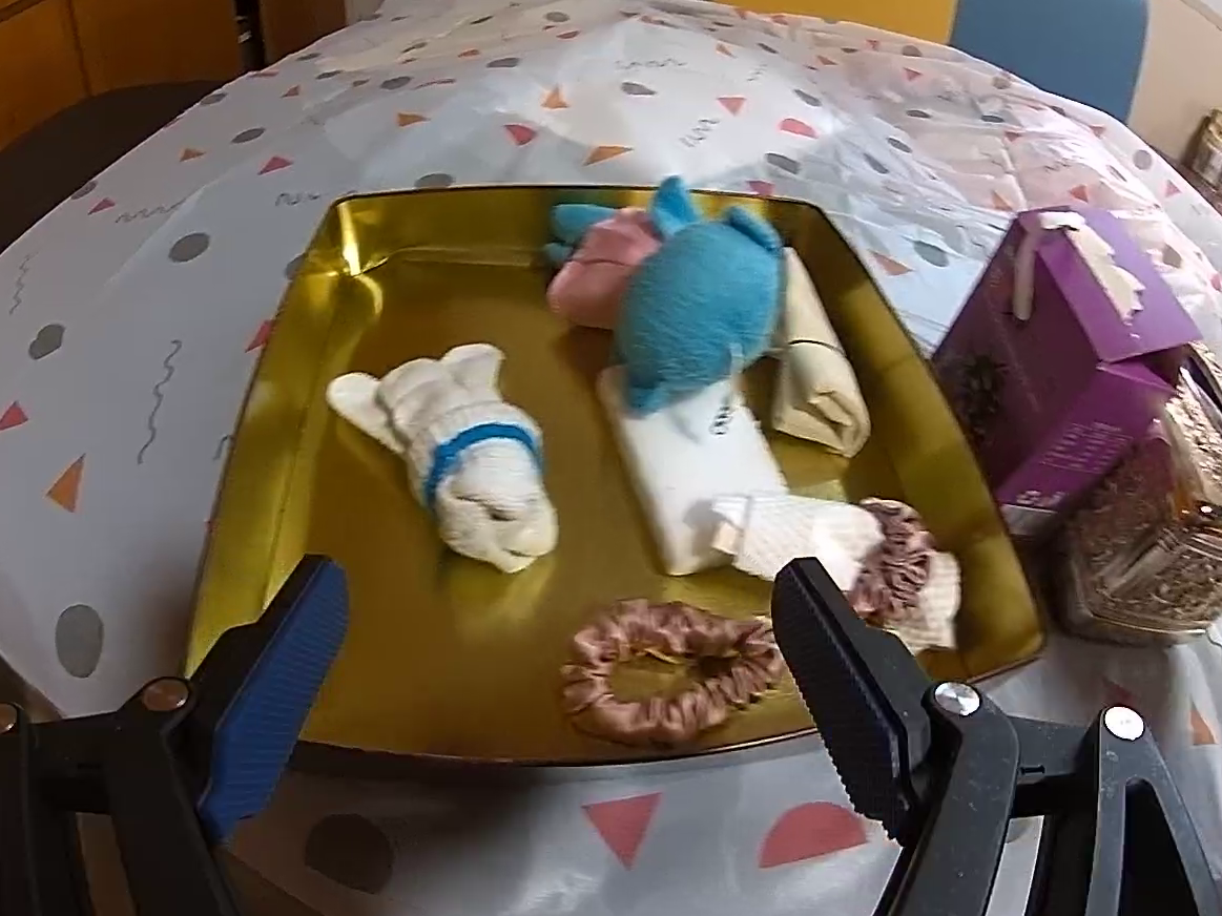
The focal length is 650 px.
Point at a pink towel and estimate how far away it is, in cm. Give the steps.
Position in the image: (589, 284)
Edge pixels: (571, 322), (637, 209)
Size in pixels = sqrt((637 - 571)^2 + (322 - 209)^2) = 131 px
Real size ≈ 6.3 cm
Depth = focal length * real size / size in pixels = 650 * 6.3 / 131 = 31.3 cm
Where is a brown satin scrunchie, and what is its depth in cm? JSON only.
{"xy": [677, 630], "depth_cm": 20.1}
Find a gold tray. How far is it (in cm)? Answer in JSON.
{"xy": [455, 649], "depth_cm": 21.0}
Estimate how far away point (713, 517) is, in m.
0.228
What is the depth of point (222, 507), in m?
0.187
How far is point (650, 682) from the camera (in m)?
0.203
